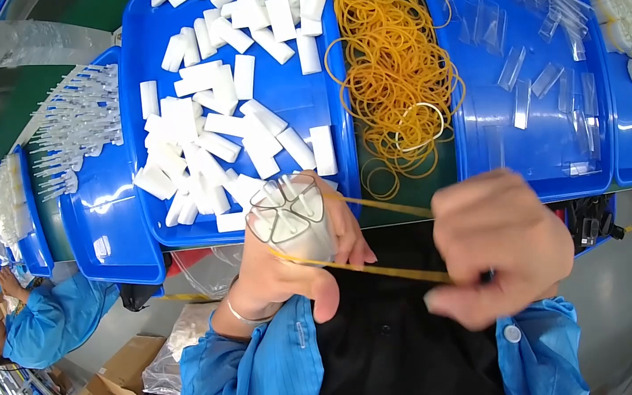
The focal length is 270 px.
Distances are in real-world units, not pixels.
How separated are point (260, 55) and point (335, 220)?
0.610 feet

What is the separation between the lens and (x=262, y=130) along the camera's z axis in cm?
24.3

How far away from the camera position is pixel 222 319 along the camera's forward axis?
293 mm

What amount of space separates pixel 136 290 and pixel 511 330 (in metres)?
0.893

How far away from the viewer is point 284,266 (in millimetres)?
160

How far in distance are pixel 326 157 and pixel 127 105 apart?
240 millimetres

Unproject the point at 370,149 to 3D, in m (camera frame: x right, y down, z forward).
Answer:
(0.052, -0.047, 0.258)

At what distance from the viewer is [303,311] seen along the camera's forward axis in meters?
0.212

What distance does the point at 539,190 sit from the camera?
22.2cm

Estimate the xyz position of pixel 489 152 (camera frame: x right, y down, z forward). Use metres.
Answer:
(0.176, -0.050, 0.234)

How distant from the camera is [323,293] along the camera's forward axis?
132mm

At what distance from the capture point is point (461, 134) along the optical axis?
218 millimetres

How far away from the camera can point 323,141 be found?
0.241m

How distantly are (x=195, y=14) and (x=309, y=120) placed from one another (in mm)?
190

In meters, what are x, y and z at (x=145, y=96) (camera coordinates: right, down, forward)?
(-0.194, -0.121, 0.252)

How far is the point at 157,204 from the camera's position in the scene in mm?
286
